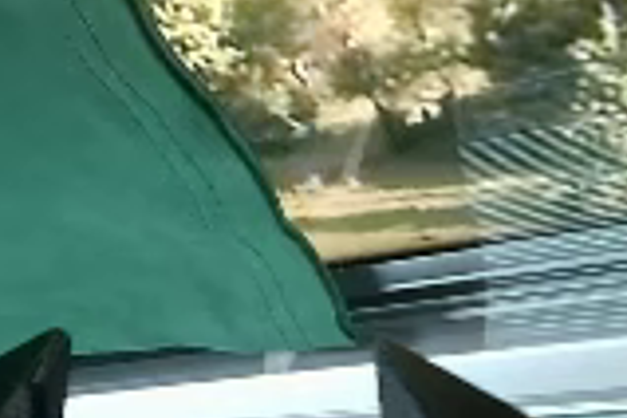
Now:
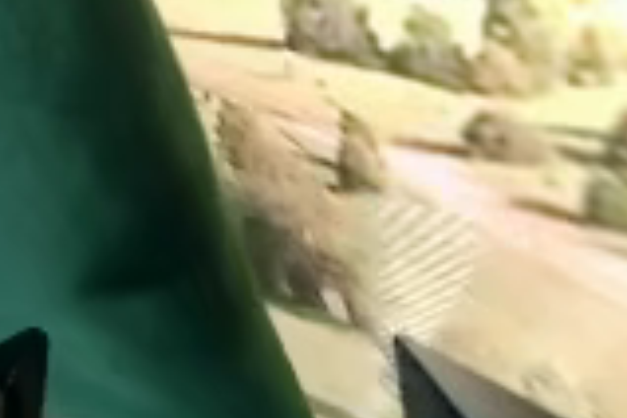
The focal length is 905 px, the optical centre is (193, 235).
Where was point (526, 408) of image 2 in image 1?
on the gripper
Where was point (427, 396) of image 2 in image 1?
on the gripper
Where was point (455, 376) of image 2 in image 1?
on the gripper
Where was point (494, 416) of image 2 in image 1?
on the gripper
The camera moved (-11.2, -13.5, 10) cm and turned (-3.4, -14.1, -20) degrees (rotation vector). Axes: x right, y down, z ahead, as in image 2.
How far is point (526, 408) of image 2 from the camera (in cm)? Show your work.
Same point in image 1: it moves with the camera, so can't triangulate
Estimated depth: about 12.9 cm
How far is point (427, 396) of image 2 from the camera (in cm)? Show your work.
Same point in image 1: it moves with the camera, so can't triangulate
Estimated depth: about 14.6 cm
